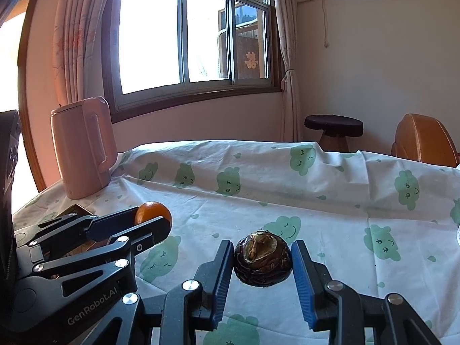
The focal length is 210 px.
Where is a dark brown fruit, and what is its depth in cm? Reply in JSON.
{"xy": [262, 260], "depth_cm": 11.3}
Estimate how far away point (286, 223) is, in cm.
26.2
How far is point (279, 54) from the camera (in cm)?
189.1
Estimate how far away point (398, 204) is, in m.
0.252
